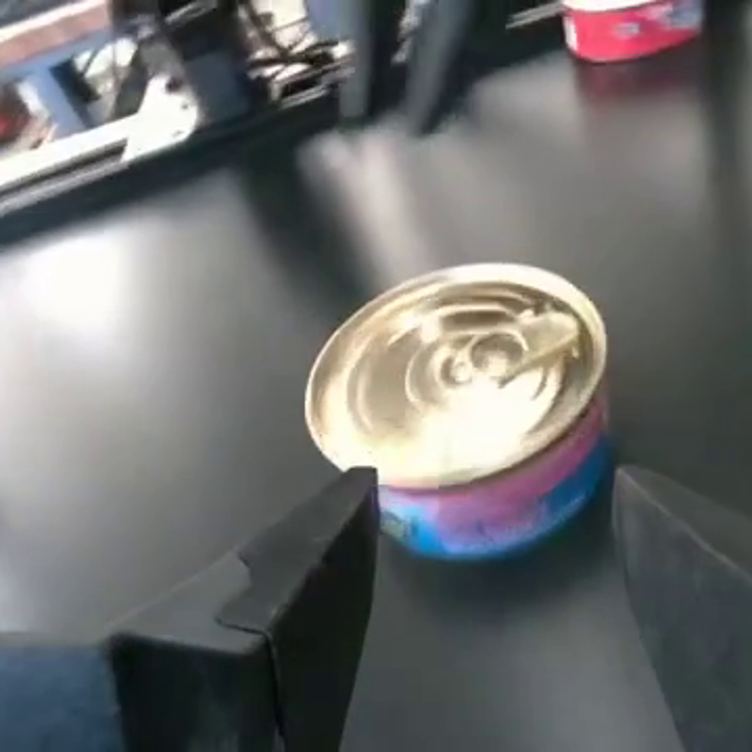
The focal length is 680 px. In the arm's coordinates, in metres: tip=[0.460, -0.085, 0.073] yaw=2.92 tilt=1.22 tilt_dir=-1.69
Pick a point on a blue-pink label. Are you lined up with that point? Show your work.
Blue-pink label: pixel (519, 498)
Spot straight below the gripper: (575, 703)
Offset right in the image ≈ -0.003 m
Offset up in the image ≈ 0.036 m
Image right, in the arm's axes = (cos(yaw), sin(yaw)) = (cos(2.92), sin(2.92)) = (-0.976, 0.220)
Image up, in the arm's axes = (-sin(yaw), cos(yaw)) = (-0.220, -0.976)
Move = offset right × image right + offset up × image up = -0.003 × (-0.976, 0.220) + 0.036 × (-0.220, -0.976) = (-0.005, -0.036) m
New position = tip + move = (0.460, -0.085) + (-0.005, -0.036) = (0.455, -0.121) m
Length of the move = √((-0.005)² + (-0.036)²) = 0.036 m
Lined up (within 0.02 m)? 0.036 ≥ 0.02, so no
